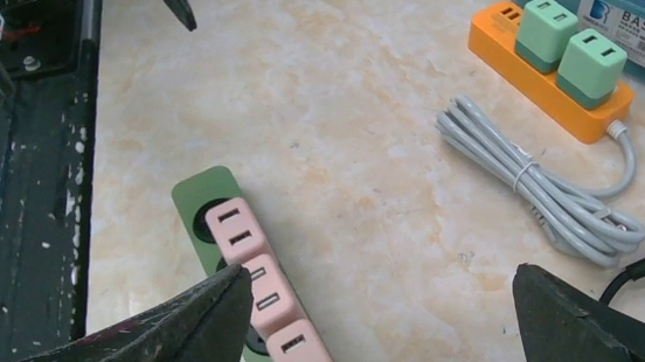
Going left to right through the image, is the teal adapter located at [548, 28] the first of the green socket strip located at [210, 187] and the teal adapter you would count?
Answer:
No.
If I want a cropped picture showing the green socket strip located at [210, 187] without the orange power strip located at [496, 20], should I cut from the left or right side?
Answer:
Right.
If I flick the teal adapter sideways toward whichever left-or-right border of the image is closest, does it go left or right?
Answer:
Right.
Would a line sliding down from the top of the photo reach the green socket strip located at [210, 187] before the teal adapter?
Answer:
No.
